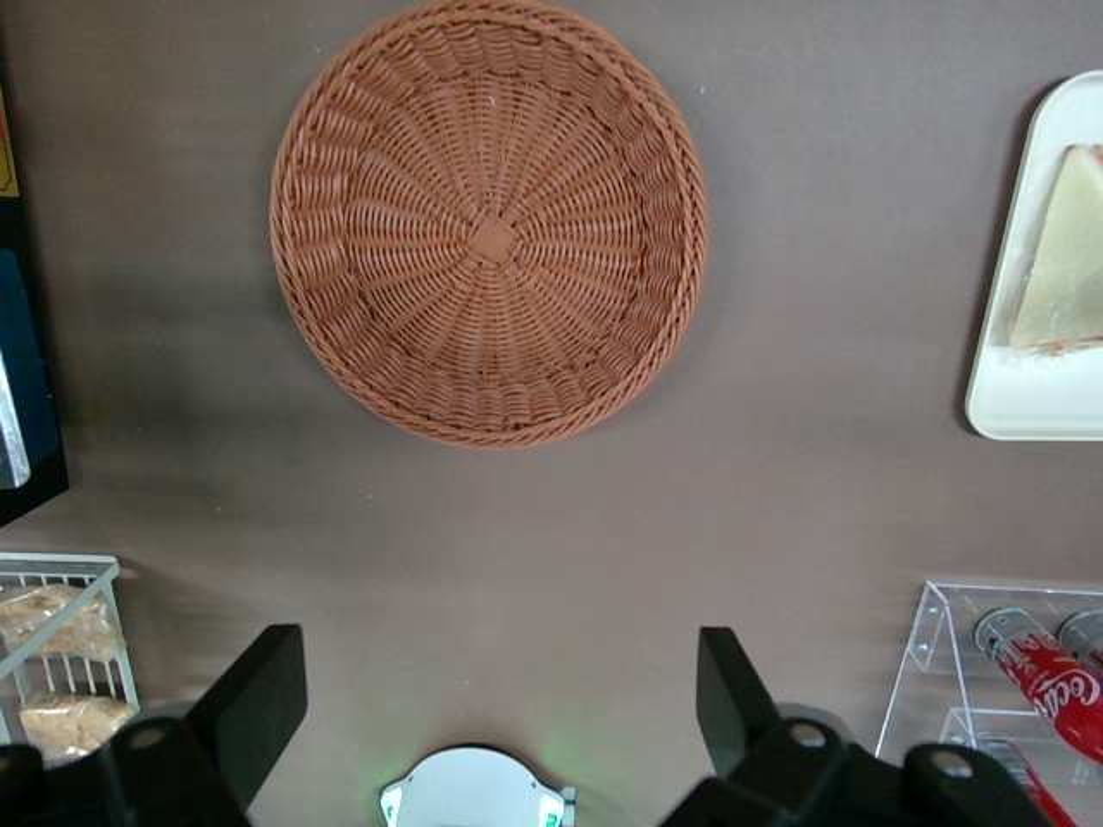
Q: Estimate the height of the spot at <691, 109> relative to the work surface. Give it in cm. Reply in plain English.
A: Its height is 0.0 centimeters.
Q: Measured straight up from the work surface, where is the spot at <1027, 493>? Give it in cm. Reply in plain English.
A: It's 0.0 centimeters up.
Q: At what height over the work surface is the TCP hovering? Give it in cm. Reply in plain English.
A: I'd estimate 38.0 centimeters.
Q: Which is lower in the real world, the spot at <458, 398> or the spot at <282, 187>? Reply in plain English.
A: It's the spot at <458, 398>.
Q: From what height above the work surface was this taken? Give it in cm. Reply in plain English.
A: The camera is at 51.5 centimeters.
